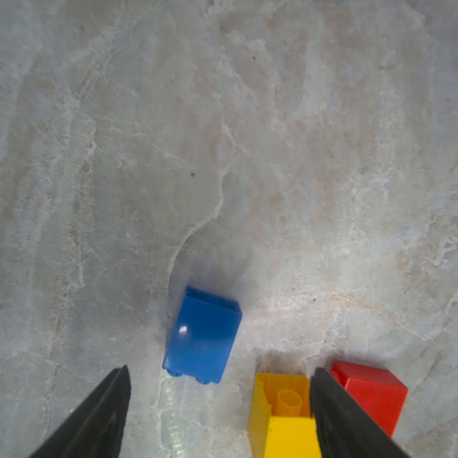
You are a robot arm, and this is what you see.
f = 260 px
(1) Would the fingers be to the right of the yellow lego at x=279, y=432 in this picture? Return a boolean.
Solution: False
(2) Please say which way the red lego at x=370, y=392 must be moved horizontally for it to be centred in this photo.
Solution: Left.
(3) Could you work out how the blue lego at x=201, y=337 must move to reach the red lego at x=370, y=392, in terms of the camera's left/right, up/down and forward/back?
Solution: Right 9.4 centimetres / down 3.4 centimetres / forward 1.4 centimetres.
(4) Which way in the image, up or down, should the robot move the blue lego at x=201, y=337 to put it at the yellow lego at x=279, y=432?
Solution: Down.
